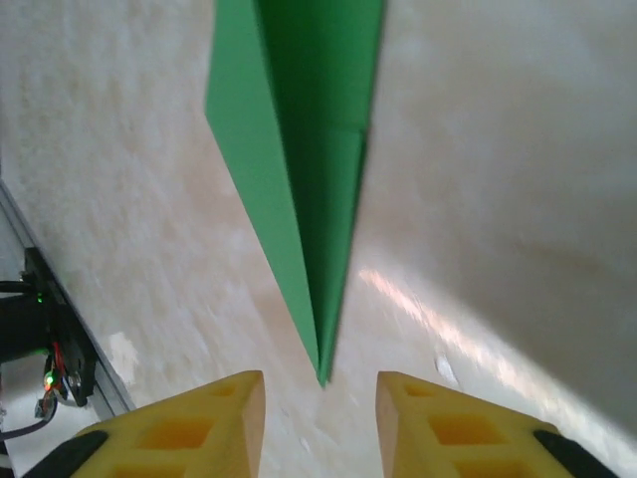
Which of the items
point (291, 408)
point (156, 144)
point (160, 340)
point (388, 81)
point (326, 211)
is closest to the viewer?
point (388, 81)

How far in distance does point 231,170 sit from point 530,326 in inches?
5.37

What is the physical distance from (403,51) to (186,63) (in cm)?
12.7

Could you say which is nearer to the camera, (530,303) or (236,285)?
(530,303)

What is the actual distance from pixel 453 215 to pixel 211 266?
13.1 centimetres

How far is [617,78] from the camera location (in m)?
0.09

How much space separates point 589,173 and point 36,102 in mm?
468

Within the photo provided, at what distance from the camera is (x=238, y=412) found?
7.1cm

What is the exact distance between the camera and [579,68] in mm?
89

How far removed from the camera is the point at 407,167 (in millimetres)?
121

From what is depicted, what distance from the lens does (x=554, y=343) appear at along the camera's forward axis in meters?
0.10

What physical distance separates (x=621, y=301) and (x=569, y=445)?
1.76 inches

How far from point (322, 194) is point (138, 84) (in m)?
0.16

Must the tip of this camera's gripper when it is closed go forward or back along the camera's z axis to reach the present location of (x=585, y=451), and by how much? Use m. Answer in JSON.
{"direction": "back", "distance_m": 0.034}

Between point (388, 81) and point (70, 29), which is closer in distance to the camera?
point (388, 81)

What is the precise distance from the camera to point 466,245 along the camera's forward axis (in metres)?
0.11

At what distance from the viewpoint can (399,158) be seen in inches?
4.82

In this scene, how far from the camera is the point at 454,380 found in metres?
0.12

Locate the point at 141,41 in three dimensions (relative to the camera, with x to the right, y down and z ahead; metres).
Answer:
(-0.103, -0.118, 0.227)

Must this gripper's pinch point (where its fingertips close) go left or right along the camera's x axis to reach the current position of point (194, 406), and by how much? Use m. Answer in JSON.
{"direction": "left", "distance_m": 0.024}

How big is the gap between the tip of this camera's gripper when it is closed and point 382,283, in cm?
4.9

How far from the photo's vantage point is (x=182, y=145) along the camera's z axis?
0.682 ft

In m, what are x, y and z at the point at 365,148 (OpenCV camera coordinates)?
(0.016, -0.031, 0.131)

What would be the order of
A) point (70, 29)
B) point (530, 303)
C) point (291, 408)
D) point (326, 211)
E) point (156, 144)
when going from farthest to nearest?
point (70, 29), point (156, 144), point (291, 408), point (326, 211), point (530, 303)

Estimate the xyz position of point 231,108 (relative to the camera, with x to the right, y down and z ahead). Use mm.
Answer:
(-39, -61, 177)

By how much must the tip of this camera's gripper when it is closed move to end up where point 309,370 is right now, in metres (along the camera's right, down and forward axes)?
(-0.005, 0.017, 0.067)

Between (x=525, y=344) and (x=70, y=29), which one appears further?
(x=70, y=29)
